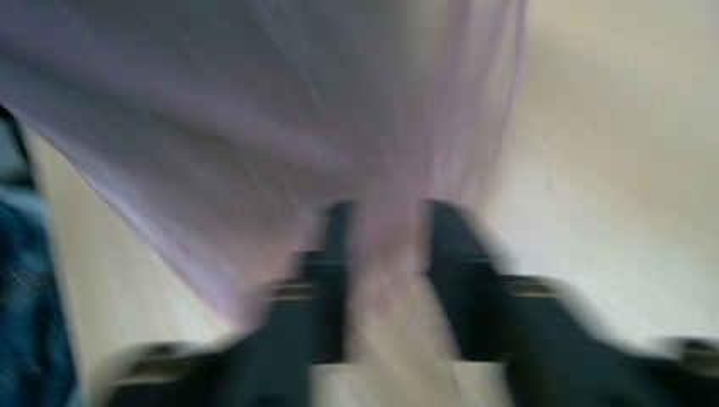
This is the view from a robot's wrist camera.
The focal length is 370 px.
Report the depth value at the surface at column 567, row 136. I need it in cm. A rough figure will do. It's 19 centimetres away.
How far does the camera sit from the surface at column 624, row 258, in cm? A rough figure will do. Its depth is about 15 centimetres.
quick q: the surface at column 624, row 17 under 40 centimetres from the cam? Yep.
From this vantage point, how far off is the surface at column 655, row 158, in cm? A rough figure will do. The camera is 18 centimetres from the surface at column 655, row 158.
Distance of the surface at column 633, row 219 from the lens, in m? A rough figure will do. Approximately 0.16 metres.
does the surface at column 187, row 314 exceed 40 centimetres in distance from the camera Nope.
